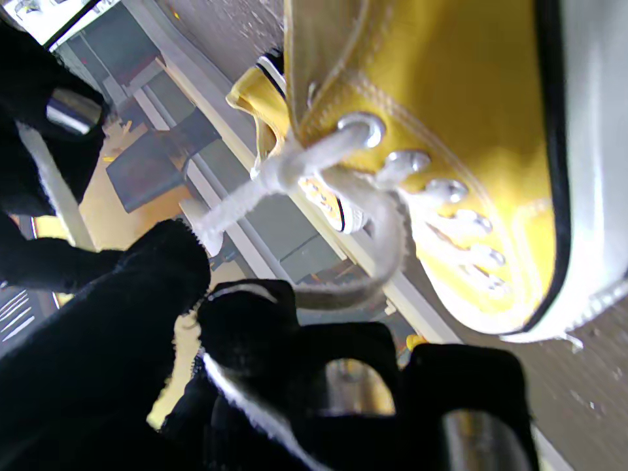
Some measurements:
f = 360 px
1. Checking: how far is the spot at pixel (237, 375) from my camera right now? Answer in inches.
2.7 inches
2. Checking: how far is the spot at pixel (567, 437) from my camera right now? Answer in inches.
12.6 inches
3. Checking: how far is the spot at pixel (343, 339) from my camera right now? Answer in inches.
2.8 inches
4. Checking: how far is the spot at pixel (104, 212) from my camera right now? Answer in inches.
26.2 inches
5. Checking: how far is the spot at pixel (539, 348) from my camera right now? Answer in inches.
10.0 inches
